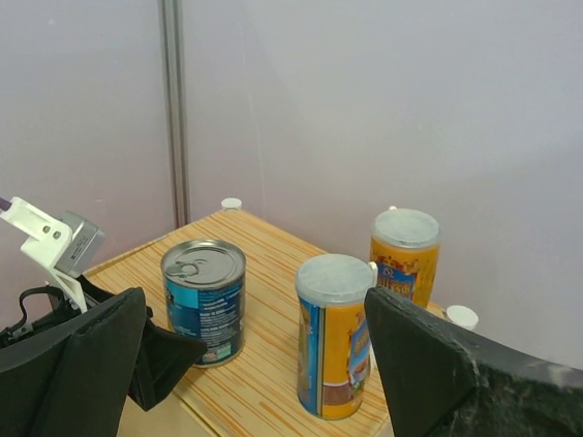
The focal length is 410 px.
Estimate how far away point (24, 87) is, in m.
0.604
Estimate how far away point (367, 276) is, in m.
0.335
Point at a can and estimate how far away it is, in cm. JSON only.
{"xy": [203, 270], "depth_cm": 40.0}
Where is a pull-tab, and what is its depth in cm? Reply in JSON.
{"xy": [182, 270], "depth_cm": 39.8}
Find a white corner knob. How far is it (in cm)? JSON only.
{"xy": [229, 204], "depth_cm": 70.3}
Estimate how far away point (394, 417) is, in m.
0.120
